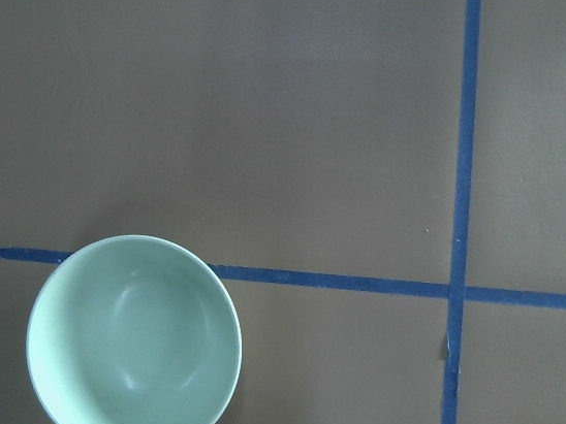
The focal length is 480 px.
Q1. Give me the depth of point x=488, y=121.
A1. 34.2 cm.

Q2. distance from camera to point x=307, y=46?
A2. 35.1 cm.

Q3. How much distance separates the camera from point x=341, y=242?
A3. 34.4 cm.

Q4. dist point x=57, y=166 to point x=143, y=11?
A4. 13.5 cm.

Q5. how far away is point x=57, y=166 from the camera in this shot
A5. 35.7 cm.

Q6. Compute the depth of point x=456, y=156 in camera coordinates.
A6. 34.2 cm.

